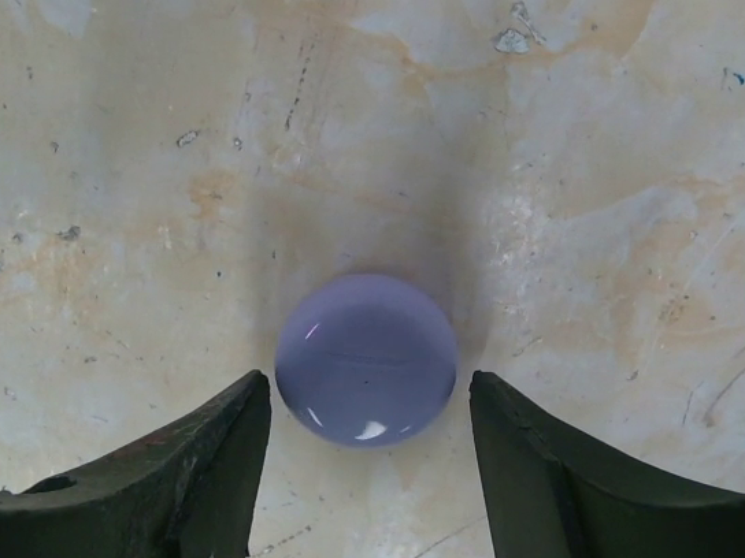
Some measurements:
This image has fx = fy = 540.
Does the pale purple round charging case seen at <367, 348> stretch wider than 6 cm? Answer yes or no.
No
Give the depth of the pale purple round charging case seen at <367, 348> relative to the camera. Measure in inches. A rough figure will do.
5
